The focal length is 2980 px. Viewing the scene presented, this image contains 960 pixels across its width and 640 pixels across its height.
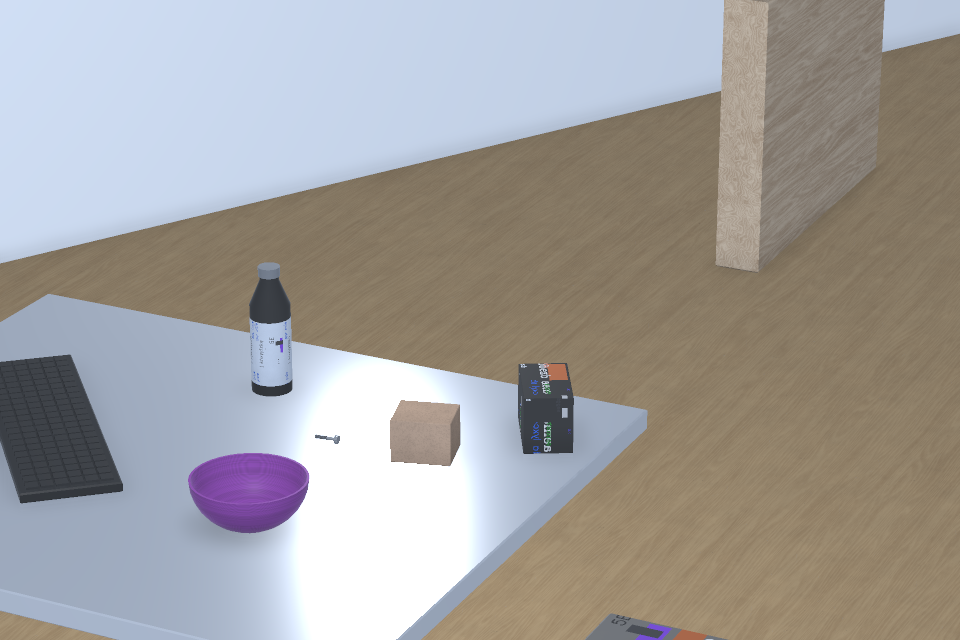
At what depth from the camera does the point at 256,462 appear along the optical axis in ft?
12.257

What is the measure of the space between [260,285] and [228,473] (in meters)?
0.364

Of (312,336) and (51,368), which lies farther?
(312,336)

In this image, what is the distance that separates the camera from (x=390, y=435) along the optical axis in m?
3.838

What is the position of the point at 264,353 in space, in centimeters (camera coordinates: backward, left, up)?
(-402.4, 29.1, -4.5)

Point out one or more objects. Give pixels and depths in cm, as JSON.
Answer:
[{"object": "box", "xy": [425, 433], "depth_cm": 382.7}]

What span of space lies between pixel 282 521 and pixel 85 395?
49.2cm

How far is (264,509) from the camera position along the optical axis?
3.607 meters

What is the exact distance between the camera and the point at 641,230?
6620 millimetres

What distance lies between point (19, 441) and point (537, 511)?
27.20 inches

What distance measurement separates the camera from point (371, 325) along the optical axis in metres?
6.104

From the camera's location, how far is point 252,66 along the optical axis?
666.9 centimetres

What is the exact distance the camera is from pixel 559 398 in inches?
151.46

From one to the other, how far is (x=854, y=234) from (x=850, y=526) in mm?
1475

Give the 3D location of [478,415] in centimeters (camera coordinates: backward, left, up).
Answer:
(-398.9, 0.2, -12.8)

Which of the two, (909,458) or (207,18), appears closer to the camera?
(909,458)

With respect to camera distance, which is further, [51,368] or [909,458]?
[909,458]

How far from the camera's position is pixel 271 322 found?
4.006 m
